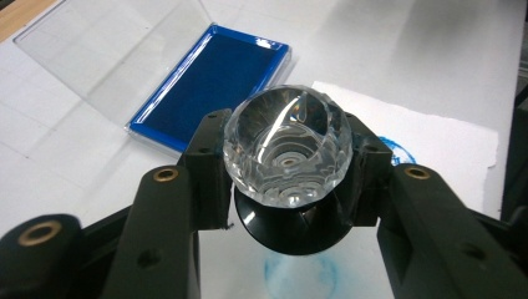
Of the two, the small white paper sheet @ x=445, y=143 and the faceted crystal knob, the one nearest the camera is the faceted crystal knob.
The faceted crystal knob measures 4.1 centimetres across.
